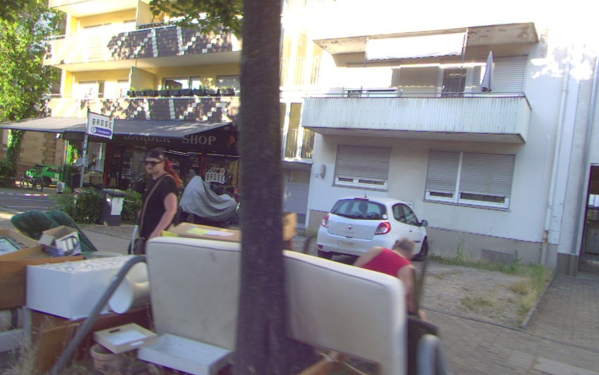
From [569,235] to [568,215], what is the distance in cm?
52

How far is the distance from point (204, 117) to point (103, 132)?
5340mm

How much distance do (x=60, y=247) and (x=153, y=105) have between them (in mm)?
15617

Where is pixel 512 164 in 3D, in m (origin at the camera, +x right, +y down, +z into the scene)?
(6.05, -0.63, 12.61)

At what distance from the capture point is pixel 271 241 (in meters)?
2.79

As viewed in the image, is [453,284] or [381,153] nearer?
[453,284]

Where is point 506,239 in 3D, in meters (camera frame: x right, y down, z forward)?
(5.87, 1.42, 12.50)

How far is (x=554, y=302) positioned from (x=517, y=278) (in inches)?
100

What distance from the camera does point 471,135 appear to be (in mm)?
12241

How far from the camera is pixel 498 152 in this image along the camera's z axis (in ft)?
42.0

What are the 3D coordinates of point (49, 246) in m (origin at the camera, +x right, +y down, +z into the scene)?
(-2.16, 0.50, 4.03)

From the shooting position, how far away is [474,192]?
516 inches

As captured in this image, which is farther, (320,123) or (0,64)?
(0,64)

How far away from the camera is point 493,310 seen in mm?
6872

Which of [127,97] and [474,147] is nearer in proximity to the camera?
[474,147]

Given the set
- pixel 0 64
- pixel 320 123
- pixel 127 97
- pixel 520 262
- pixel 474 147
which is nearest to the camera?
pixel 520 262

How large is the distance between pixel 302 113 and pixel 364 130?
2271mm

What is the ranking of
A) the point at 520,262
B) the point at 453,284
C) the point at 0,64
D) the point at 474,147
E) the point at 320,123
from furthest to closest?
1. the point at 0,64
2. the point at 320,123
3. the point at 474,147
4. the point at 520,262
5. the point at 453,284

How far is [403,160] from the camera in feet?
47.0

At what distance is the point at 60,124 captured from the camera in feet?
67.1

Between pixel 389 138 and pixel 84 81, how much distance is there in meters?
17.2

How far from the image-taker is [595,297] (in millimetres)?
8991

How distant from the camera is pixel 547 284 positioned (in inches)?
366
